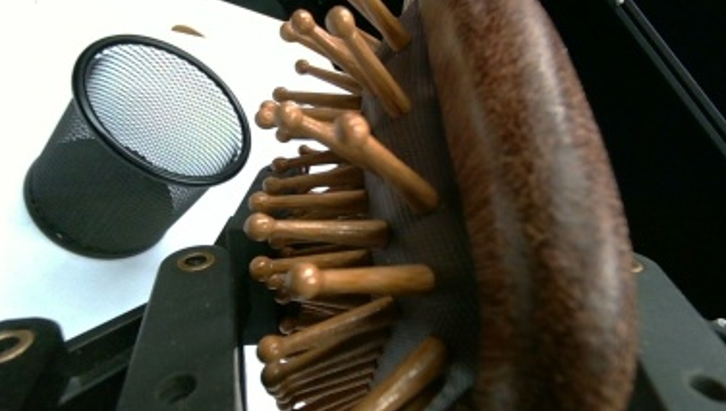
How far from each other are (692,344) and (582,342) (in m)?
0.028

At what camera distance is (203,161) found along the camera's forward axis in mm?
247

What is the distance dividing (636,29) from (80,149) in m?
1.238

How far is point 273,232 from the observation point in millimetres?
79

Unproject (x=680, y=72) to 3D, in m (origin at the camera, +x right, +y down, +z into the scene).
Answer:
(0.756, -0.317, 0.989)

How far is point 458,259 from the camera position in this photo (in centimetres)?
6.6

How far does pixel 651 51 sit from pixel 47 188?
4.076ft

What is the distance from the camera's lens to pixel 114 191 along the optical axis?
0.653ft

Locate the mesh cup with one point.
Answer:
(138,145)

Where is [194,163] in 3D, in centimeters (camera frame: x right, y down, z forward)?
(-10.2, -2.6, 25.1)

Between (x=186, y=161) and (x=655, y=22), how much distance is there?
1205 mm

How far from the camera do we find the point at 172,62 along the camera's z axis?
229mm

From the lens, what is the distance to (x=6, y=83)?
0.252 metres

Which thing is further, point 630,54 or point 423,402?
point 630,54

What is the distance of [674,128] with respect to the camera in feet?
3.329

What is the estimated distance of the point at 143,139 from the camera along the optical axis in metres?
0.252

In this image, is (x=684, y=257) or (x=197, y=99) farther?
(x=684, y=257)

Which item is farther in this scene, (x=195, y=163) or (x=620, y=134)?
(x=620, y=134)
